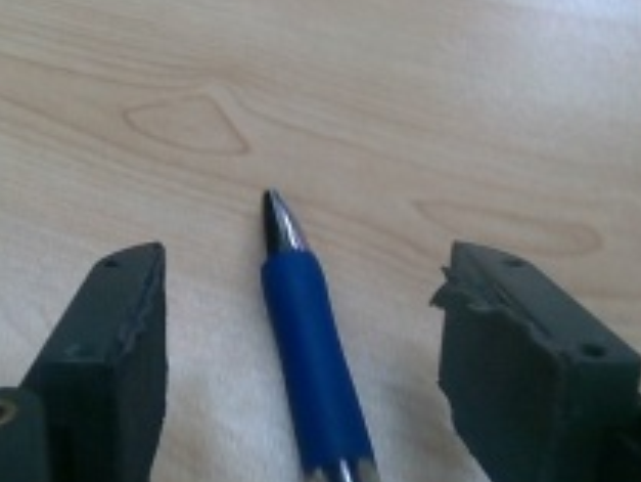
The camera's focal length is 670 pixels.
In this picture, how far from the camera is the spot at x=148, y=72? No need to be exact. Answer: 16 cm
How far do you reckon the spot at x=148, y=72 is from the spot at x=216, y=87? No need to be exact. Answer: 2 cm
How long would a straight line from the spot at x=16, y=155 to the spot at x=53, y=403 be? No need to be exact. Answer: 9 cm
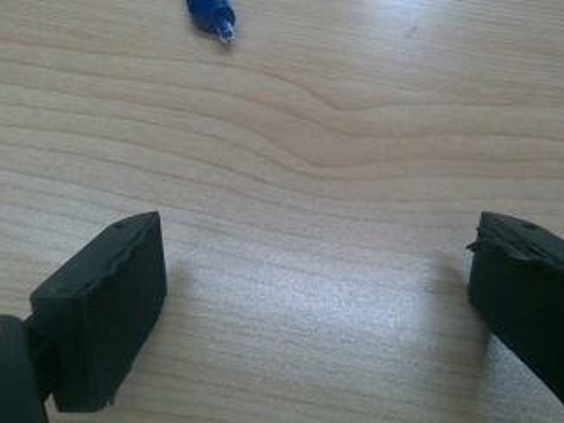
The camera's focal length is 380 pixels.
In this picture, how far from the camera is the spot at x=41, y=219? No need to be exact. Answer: 12 cm
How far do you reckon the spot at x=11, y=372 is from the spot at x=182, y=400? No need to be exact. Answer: 5 cm
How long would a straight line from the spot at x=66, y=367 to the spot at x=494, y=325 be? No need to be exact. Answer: 9 cm
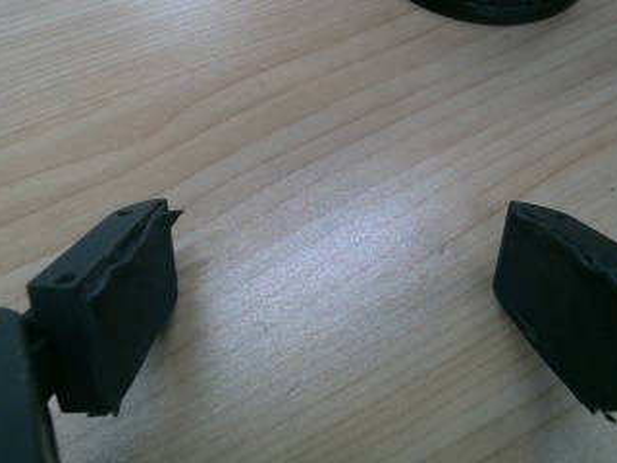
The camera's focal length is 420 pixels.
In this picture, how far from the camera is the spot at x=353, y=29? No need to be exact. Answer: 14 cm
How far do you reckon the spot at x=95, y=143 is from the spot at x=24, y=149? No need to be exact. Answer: 2 cm
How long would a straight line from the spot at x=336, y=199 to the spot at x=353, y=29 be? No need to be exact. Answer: 7 cm
